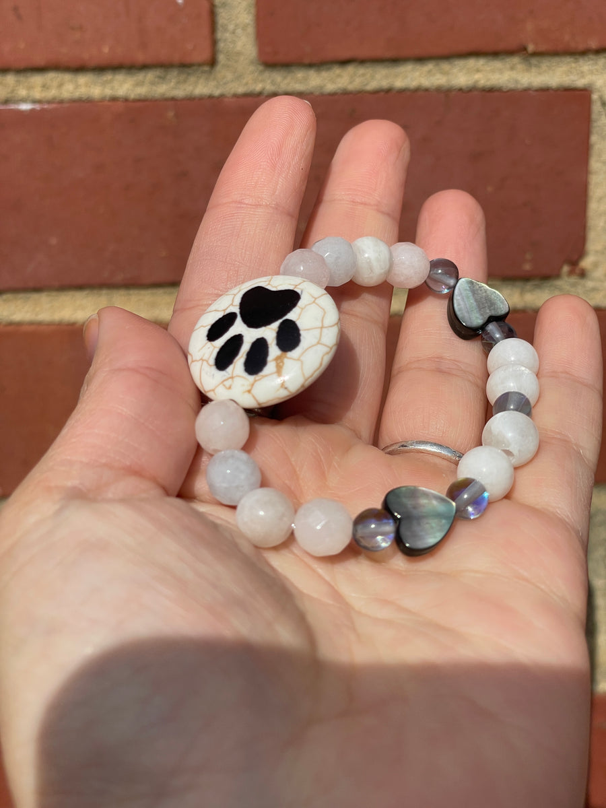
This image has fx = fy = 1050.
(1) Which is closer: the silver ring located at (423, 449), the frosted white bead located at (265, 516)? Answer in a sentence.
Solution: For the silver ring located at (423, 449) versus the frosted white bead located at (265, 516), closer to the camera is the frosted white bead.
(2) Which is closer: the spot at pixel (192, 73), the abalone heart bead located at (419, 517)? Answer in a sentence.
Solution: For the spot at pixel (192, 73) versus the abalone heart bead located at (419, 517), closer to the camera is the abalone heart bead located at (419, 517).
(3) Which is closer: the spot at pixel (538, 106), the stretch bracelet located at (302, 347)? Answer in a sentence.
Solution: For the spot at pixel (538, 106) versus the stretch bracelet located at (302, 347), closer to the camera is the stretch bracelet located at (302, 347).
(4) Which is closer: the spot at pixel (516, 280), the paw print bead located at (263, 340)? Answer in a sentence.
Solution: For the spot at pixel (516, 280) versus the paw print bead located at (263, 340), closer to the camera is the paw print bead located at (263, 340).
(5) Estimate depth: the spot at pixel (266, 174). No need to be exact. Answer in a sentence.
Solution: Seen from the camera, the spot at pixel (266, 174) lies at a depth of 20 cm.
